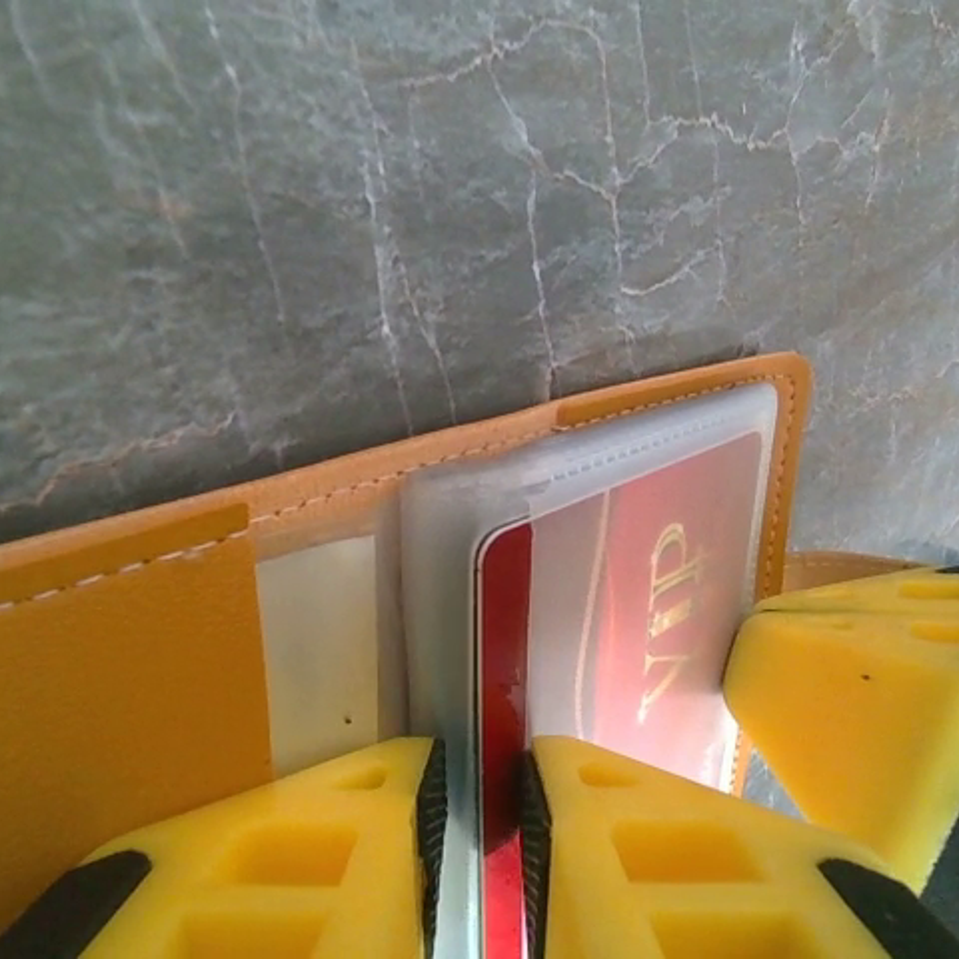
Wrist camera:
Q1. Would a gripper nudging the red card near (x=640, y=582) straight to the image's closest side edge push it right or left?
A1. right

Q2. If the robot turns its camera a little to the right, does the red card near (x=640, y=582) move toward the middle of the view?
A2. yes

